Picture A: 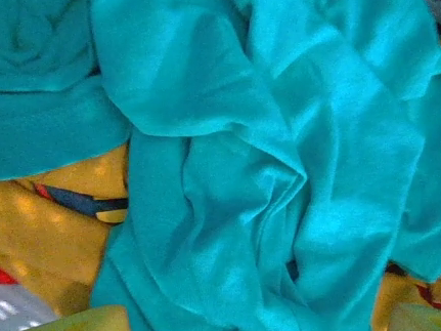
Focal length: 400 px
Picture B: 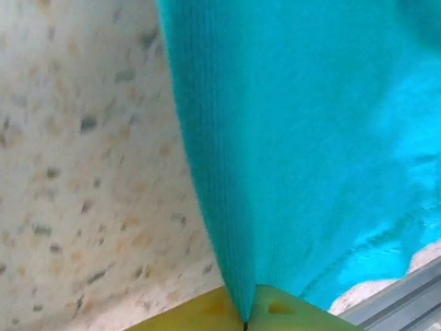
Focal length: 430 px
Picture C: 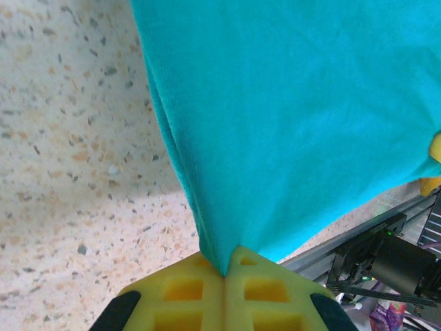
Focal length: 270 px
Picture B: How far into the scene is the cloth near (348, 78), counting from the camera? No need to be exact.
about 10 cm
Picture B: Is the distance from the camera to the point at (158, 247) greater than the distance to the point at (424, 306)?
no
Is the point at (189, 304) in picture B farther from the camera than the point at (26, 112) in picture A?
no
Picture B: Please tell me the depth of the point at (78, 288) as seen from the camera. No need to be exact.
about 9 cm
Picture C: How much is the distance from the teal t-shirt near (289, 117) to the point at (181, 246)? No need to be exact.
about 9 cm
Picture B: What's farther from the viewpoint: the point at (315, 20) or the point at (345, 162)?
the point at (345, 162)
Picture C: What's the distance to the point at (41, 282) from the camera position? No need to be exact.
about 10 cm
